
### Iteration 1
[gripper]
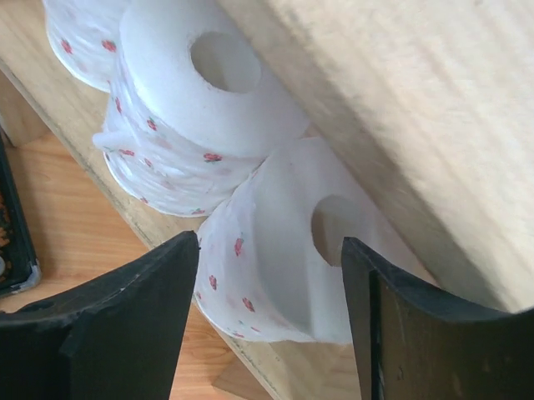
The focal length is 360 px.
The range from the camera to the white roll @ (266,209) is 171 mm.
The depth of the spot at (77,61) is 253 mm.

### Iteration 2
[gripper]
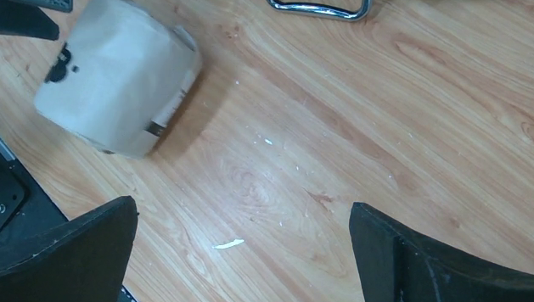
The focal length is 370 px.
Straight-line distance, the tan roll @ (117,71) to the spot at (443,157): 281 mm.

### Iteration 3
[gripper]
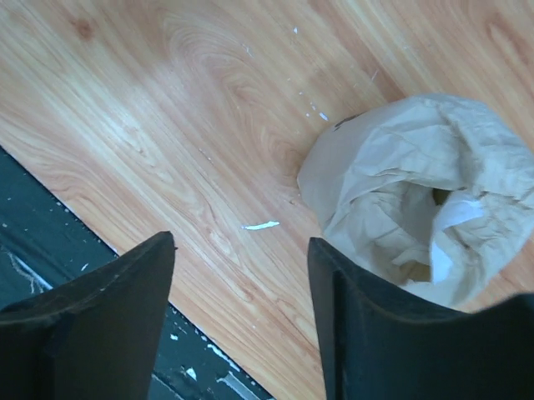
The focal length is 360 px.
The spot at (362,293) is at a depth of 85 mm.

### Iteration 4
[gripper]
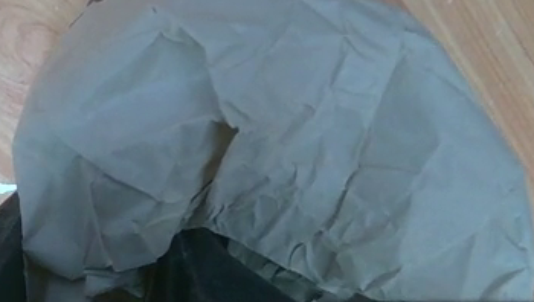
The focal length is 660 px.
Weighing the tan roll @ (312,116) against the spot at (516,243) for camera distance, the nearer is the tan roll @ (312,116).
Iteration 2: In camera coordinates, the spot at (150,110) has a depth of 315 mm.
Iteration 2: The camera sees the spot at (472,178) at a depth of 307 mm.

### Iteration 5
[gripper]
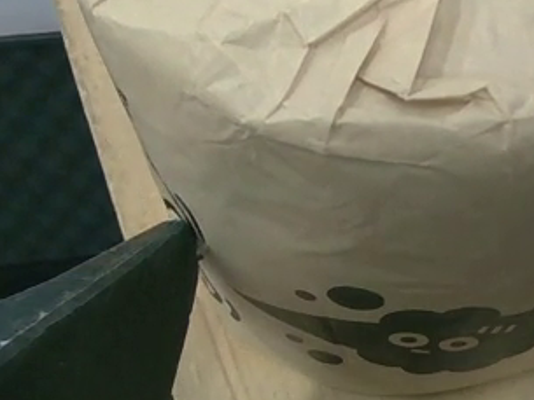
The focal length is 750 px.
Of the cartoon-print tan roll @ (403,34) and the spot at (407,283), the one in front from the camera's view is the cartoon-print tan roll @ (403,34).
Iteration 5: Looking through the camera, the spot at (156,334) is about 135 mm away.
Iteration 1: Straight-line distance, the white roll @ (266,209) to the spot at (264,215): 3 mm.
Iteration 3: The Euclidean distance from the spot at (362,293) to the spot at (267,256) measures 241 mm.
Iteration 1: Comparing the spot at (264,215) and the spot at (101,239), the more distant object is the spot at (101,239).
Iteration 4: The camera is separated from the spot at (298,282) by 133 mm.
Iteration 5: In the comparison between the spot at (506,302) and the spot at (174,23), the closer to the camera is the spot at (174,23).
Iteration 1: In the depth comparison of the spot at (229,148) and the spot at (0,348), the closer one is the spot at (0,348).
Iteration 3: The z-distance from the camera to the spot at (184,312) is 331 mm.
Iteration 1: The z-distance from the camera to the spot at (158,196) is 239 mm.
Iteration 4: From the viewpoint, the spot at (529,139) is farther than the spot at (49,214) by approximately 172 mm.
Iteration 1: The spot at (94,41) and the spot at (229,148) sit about 131 mm from each other.
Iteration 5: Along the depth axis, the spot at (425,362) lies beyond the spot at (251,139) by 55 mm.
